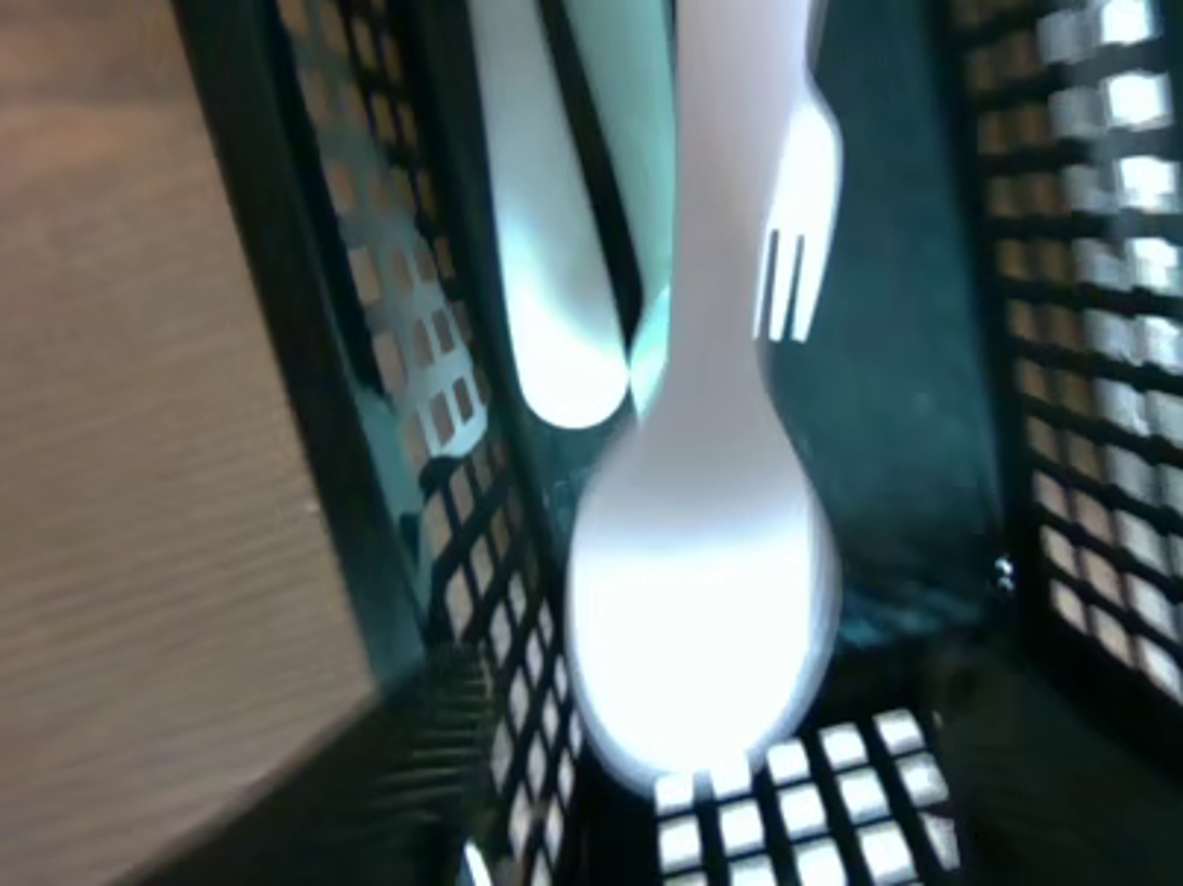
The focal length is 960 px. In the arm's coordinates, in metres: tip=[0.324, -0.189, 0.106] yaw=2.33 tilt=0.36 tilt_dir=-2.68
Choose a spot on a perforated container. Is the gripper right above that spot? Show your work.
Perforated container: at (1064, 729)
Going straight down, the gripper lands at: (641, 462)
Error right in the image ≈ 0.026 m
Error up in the image ≈ 0.008 m (measured parallel to the ground, though from here the point appears below the landing spot)
Image right, in the arm's axes = (cos(yaw), sin(yaw)) = (cos(2.33), sin(2.33)) = (-0.688, 0.725)
Image up, in the arm's axes = (-sin(yaw), cos(yaw)) = (-0.725, -0.688)
Move = error right × image right + error up × image up = 0.026 × (-0.688, 0.725) + 0.008 × (-0.725, -0.688) = (-0.024, 0.013) m
Goal = tip + move = (0.324, -0.189) + (-0.024, 0.013) = (0.300, -0.176) m
Distance to move = √((-0.024)² + 0.013²) = 0.027 m
Lined up (within 0.02 m)? 0.027 ≥ 0.02, so no
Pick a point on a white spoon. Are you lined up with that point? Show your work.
White spoon: at (556, 283)
Going straight down, the gripper lands at: (641, 462)
Error right in the image ≈ -0.017 m
Error up in the image ≈ 0.038 m
Image right, in the arm's axes = (cos(yaw), sin(yaw)) = (cos(2.33), sin(2.33)) = (-0.688, 0.725)
Image up, in the arm's axes = (-sin(yaw), cos(yaw)) = (-0.725, -0.688)
Move = error right × image right + error up × image up = -0.017 × (-0.688, 0.725) + 0.038 × (-0.725, -0.688) = (-0.016, -0.038) m
Goal = tip + move = (0.324, -0.189) + (-0.016, -0.038) = (0.308, -0.227) m
Distance to move = √((-0.016)² + (-0.038)²) = 0.041 m
Lined up (within 0.02 m)? 0.041 ≥ 0.02, so no
